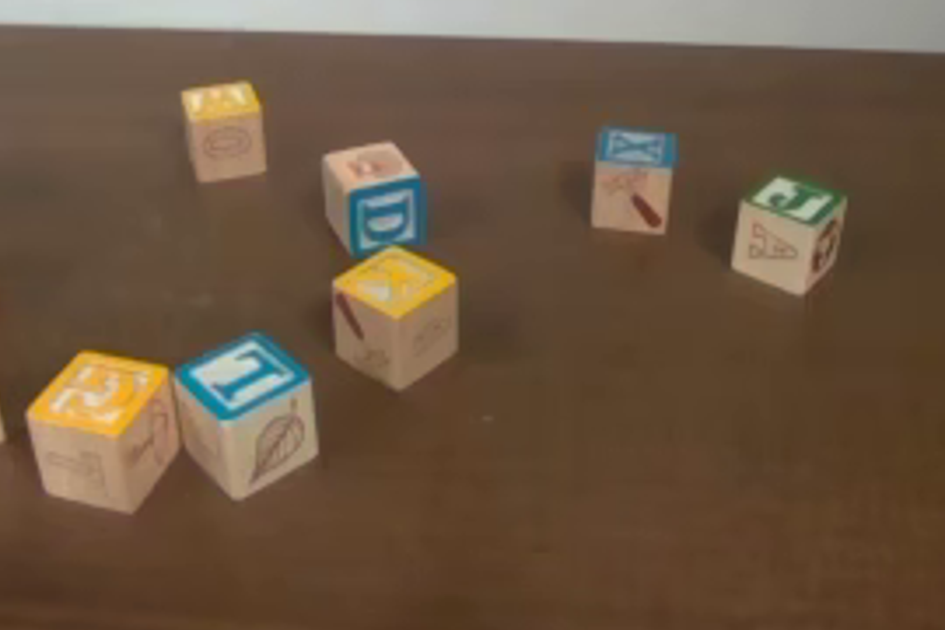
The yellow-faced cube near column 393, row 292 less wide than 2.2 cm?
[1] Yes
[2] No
2
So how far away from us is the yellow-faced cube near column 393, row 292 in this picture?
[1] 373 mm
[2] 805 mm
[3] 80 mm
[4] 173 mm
1
